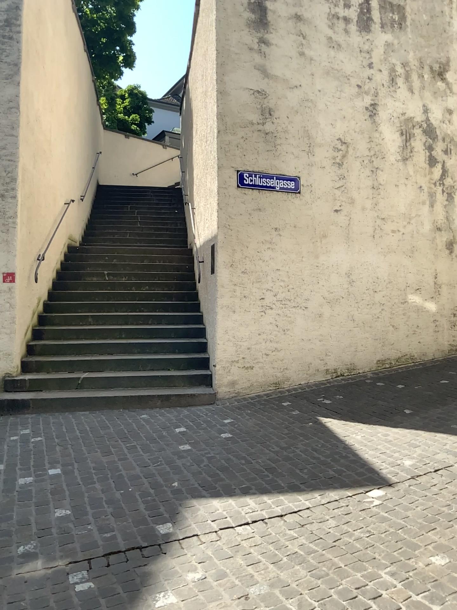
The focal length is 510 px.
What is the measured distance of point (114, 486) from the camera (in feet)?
12.2

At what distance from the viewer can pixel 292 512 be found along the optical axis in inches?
130

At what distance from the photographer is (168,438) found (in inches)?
185

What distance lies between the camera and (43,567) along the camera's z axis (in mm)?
2738

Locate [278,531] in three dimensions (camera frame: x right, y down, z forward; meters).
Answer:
(0.30, 1.37, 3.06)

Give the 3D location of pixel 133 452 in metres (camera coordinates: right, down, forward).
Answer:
(-0.82, 1.27, 4.33)

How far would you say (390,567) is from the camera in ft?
8.50

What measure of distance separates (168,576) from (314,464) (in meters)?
1.76

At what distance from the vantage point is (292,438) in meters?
4.63

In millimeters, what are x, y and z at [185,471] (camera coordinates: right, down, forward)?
(-343, 1319, 3977)

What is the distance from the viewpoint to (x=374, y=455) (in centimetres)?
419

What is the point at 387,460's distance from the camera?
13.4 feet

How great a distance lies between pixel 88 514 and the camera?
3.30m

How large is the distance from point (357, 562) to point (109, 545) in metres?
1.39
